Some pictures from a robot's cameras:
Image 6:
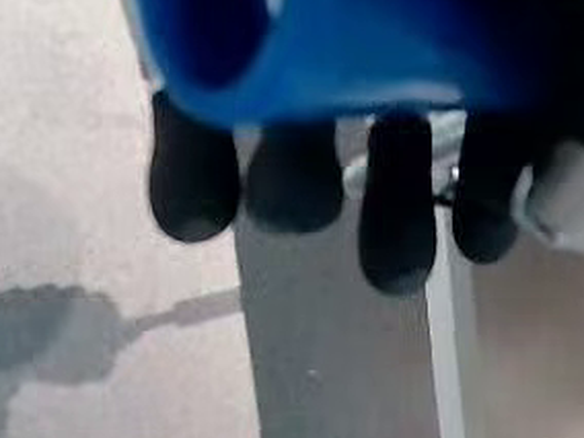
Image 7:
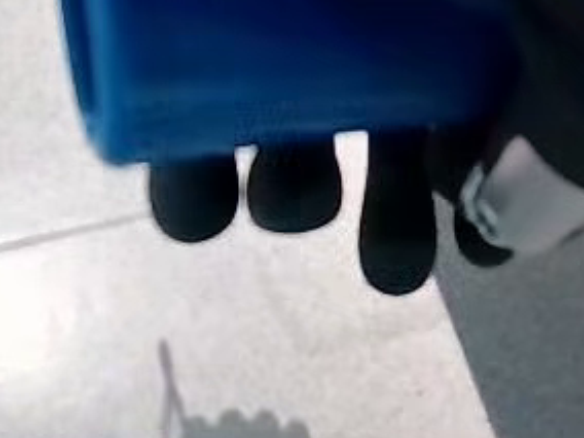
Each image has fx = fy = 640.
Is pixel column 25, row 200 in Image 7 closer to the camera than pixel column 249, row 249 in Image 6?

Yes.

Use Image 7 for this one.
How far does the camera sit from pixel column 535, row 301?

0.472m.

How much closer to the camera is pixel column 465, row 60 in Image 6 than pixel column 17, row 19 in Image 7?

0.383m.

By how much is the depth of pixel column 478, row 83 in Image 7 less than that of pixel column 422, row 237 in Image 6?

0.033m.

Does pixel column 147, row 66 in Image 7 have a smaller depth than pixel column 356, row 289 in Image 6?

Yes.

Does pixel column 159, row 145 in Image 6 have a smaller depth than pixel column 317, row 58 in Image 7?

No.

